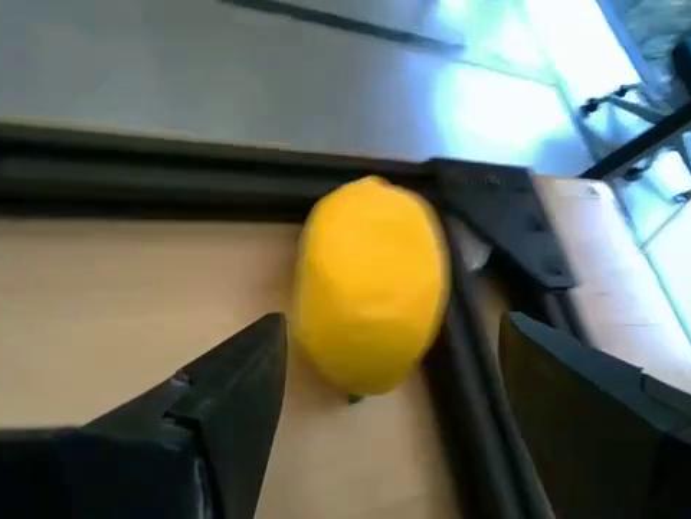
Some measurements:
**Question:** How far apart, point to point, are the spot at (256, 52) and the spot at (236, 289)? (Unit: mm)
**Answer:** approx. 1358 mm

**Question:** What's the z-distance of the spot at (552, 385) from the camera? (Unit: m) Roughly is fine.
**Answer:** approx. 0.08 m

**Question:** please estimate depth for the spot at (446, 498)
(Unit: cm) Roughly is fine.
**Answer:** approx. 17 cm

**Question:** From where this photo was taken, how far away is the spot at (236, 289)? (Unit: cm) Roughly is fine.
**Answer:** approx. 17 cm

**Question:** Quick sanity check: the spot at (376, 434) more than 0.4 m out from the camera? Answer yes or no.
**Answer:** no

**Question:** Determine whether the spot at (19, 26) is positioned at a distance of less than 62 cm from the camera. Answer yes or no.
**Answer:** no

